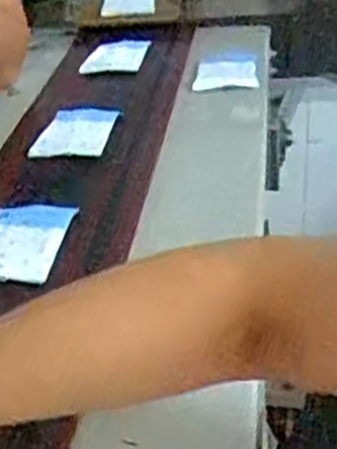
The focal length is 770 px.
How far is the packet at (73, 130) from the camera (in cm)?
95.7
